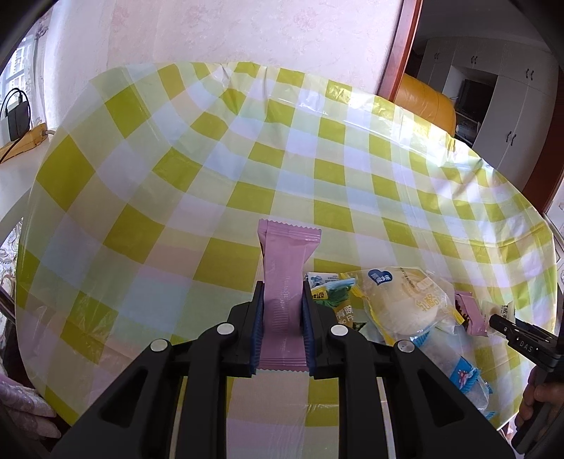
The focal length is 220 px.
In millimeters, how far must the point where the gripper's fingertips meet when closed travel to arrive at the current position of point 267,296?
24

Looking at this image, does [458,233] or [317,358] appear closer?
[317,358]

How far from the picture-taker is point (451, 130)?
3.386 ft

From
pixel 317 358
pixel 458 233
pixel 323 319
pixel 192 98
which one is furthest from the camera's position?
pixel 458 233

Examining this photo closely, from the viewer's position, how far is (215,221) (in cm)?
24.0

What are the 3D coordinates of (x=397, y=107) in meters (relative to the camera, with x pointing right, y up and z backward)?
(0.270, 0.298, -0.394)

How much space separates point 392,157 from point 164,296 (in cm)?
47.1

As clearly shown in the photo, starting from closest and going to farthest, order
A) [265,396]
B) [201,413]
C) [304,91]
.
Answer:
[201,413]
[265,396]
[304,91]

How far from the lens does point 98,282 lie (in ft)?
0.482

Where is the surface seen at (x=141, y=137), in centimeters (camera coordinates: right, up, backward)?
(-17.5, 12.0, -20.8)

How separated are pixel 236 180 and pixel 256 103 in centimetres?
20.0

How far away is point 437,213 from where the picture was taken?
0.355 meters

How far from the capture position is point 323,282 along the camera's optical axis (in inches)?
7.47

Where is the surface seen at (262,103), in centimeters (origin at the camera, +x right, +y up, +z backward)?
(-4.1, 26.2, -37.6)

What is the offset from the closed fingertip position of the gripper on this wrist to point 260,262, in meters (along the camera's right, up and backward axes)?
(-0.022, 0.008, -0.083)

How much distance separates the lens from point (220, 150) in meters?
0.306

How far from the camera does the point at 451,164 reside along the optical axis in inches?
16.74

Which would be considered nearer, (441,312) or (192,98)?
(441,312)

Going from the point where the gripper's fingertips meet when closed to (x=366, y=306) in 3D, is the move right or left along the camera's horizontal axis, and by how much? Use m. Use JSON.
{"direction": "right", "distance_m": 0.072}

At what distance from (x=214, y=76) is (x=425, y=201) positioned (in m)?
0.504

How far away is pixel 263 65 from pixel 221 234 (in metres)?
0.399

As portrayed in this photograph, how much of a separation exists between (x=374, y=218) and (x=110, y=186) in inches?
13.81

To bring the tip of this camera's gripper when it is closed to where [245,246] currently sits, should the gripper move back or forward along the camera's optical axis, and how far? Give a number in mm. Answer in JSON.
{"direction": "forward", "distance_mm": 93}

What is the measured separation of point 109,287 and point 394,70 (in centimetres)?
79.5

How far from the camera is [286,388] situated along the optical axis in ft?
0.434

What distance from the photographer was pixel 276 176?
32.3cm

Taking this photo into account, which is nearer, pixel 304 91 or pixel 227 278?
pixel 227 278
